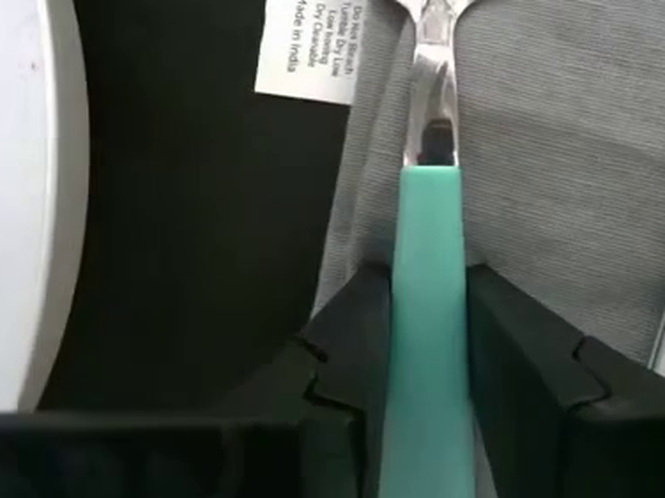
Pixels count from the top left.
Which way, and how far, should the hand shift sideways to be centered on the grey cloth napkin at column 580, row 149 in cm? 2.4 centimeters to the right, approximately.
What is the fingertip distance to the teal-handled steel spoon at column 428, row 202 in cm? Around 2.2 centimeters, I'd say.
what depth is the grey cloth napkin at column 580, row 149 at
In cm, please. The camera is 9.9 centimeters from the grey cloth napkin at column 580, row 149.
